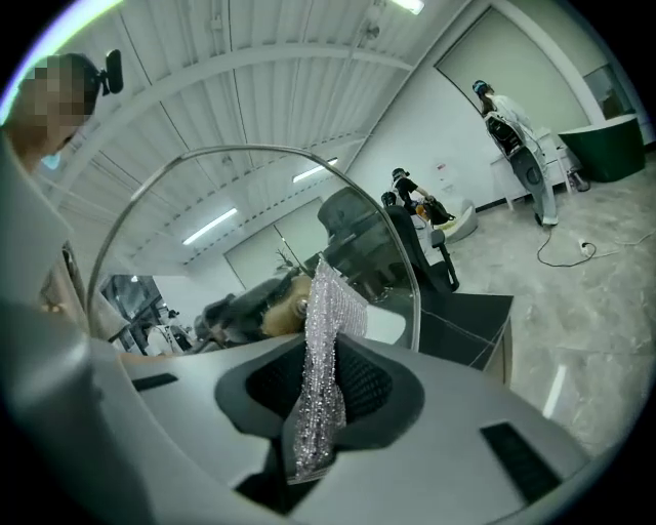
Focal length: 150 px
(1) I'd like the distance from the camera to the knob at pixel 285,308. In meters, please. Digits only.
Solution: 0.14
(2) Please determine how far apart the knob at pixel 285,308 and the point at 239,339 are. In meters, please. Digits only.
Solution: 0.08
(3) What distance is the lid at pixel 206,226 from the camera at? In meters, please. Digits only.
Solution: 2.39
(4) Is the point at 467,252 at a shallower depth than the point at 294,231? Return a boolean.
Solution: true
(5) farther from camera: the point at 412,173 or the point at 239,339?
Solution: point at 412,173
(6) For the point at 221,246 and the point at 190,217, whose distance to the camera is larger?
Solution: point at 221,246
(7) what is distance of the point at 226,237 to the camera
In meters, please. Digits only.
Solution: 4.05
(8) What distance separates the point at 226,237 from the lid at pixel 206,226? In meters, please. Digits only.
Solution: 1.81
